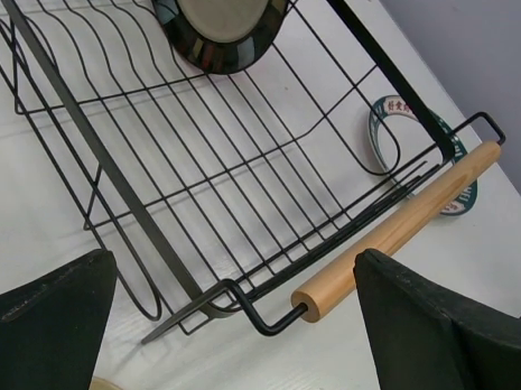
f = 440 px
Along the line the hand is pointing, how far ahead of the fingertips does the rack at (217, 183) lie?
roughly 0.225m
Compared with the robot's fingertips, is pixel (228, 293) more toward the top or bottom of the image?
bottom
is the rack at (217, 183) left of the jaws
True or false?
true
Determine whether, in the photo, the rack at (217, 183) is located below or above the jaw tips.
above
